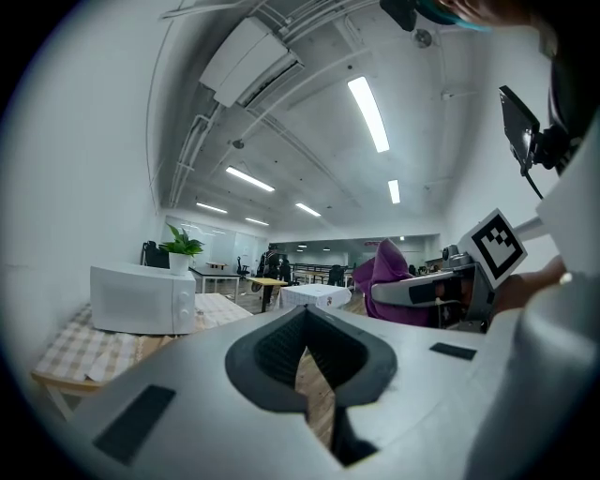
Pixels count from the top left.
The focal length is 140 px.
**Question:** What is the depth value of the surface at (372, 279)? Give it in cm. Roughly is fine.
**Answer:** Approx. 17 centimetres

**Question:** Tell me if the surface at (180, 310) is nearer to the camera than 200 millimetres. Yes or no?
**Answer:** No

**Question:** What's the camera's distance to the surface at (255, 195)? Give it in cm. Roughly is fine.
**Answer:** Approx. 552 centimetres

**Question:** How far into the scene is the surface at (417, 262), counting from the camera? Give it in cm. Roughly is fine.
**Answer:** Approx. 475 centimetres

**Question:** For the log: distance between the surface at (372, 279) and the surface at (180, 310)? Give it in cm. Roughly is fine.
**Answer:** Approx. 69 centimetres

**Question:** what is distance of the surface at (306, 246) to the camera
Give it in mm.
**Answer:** Approx. 6339 millimetres

